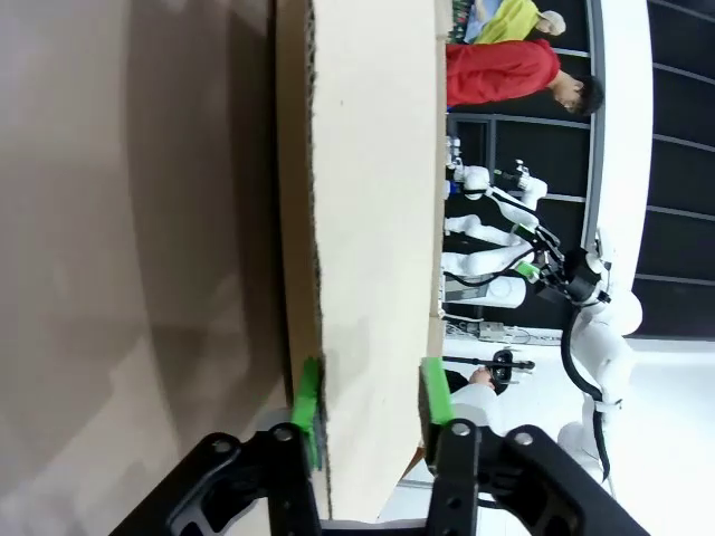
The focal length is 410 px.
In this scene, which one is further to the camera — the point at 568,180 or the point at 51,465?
the point at 568,180

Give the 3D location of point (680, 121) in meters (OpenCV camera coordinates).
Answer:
(3.714, -1.760, 3.338)

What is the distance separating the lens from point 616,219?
3.988m

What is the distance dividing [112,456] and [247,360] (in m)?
0.108

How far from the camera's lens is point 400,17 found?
15.4 centimetres

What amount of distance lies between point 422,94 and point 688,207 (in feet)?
17.534

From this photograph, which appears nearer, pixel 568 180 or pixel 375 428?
pixel 375 428

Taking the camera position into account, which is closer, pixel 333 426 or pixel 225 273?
pixel 333 426

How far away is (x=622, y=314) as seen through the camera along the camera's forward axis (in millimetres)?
673

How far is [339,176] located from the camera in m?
0.121

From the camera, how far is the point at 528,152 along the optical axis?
420.8cm

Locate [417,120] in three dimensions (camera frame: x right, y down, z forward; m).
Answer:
(0.027, -0.070, 0.175)

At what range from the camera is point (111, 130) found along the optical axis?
0.118 metres

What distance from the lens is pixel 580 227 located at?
4.361m

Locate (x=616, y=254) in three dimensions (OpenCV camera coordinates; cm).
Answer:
(307.3, -24.2, 414.0)

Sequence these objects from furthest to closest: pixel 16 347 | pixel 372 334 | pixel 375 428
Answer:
1. pixel 375 428
2. pixel 372 334
3. pixel 16 347

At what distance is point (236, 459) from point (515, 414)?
452.9 cm

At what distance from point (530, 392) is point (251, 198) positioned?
15.605 ft

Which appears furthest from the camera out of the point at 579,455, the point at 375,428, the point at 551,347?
the point at 551,347

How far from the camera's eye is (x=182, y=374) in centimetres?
17.1

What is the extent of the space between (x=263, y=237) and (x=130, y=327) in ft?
0.361

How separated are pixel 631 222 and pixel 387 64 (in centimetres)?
498.6

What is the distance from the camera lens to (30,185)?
0.293 feet
